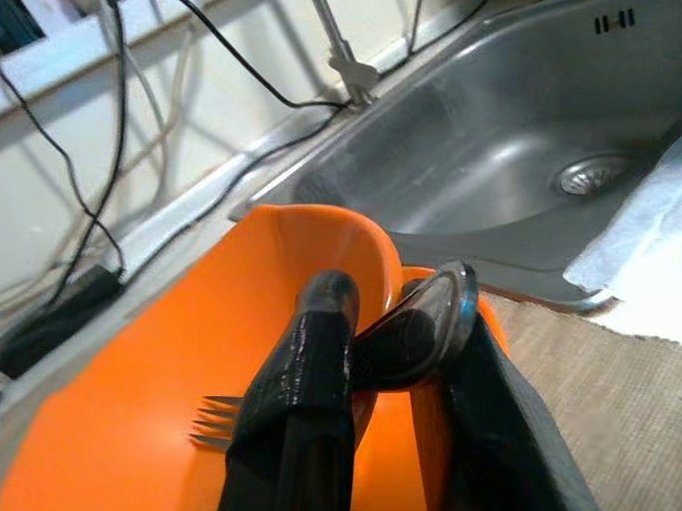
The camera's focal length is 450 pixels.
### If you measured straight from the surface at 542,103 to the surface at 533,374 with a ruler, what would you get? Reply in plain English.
It's about 23.9 inches.

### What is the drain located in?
The drain is in the bottom of the metal sink.

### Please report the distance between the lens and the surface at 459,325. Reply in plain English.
It's 2.7 inches away.

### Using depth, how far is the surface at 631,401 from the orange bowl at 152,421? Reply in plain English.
Approximately 8.4 inches.

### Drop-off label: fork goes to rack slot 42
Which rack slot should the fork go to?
Slot 42

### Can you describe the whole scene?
Two black gripper fingers reach over bright orange plastic bowls or containers on a counter, with fork tines and a shiny rounded metal piece near the fingers. Behind them is a stainless steel sink with a drain, and a white, paper-like or cloth-like item lies at its edge. Black and pale cables run along the light wall on the left.

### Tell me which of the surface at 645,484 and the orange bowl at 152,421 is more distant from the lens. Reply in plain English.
The orange bowl at 152,421 is the farther one.

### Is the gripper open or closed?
Partly open

